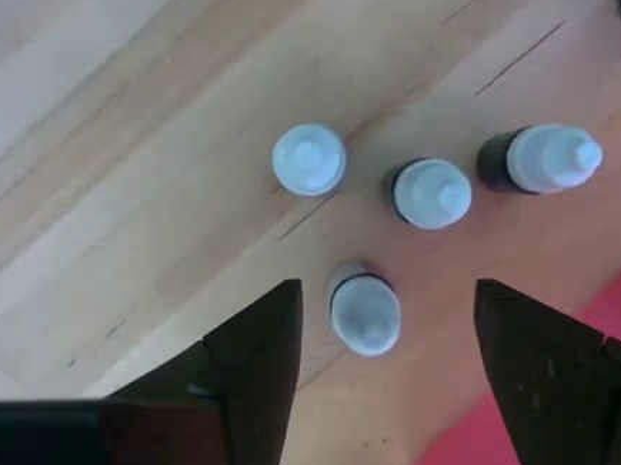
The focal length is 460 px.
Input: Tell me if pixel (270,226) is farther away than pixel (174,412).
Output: yes
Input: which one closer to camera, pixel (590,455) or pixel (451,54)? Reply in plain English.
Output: Pixel (590,455) sits closer.
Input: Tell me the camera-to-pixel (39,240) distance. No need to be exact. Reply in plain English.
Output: Estimated at 15 centimetres.
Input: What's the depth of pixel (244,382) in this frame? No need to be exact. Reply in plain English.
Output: About 7 centimetres.
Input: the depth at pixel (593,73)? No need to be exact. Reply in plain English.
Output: Maybe 14 centimetres.
